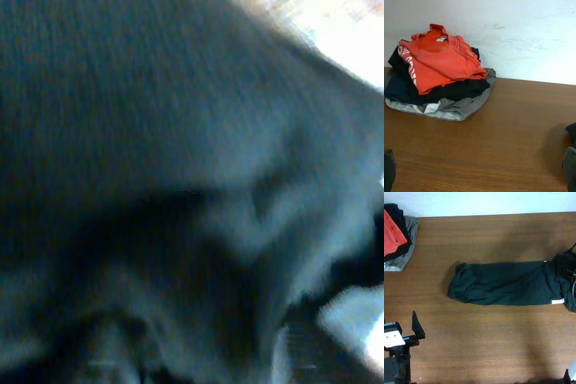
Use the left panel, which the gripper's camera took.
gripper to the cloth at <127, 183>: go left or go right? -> Left!
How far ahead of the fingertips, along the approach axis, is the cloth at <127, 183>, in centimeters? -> Approximately 1.0 cm.
